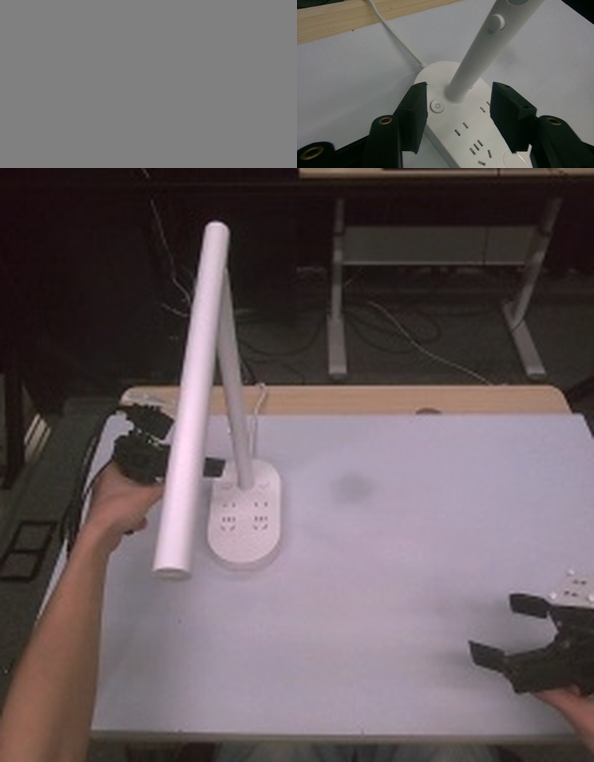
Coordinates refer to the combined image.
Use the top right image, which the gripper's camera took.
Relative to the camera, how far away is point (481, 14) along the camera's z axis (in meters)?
0.329

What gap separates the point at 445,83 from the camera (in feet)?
0.618

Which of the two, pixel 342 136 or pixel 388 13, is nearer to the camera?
pixel 342 136

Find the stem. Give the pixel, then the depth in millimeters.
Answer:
[479, 49], 108 millimeters

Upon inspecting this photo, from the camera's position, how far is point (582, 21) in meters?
0.431

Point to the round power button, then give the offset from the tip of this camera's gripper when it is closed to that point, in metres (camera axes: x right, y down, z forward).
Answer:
[437,105], offset (-0.019, 0.016, 0.057)

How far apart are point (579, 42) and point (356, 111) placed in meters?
0.500

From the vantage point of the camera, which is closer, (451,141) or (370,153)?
(370,153)

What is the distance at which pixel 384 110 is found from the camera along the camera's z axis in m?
0.185

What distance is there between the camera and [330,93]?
7.06 inches

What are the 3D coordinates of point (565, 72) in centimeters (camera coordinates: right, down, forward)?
(24.5, -2.4, 30.8)

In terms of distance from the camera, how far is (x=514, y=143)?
7.7 cm

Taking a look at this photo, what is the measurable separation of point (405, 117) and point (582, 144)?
0.232 ft

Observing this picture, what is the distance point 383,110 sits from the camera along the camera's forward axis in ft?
0.607

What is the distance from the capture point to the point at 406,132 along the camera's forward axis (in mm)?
72

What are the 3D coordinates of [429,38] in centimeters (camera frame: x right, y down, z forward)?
(-2.7, -7.9, 26.0)

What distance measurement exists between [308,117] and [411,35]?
0.173 metres

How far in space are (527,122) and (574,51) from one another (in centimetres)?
39.2
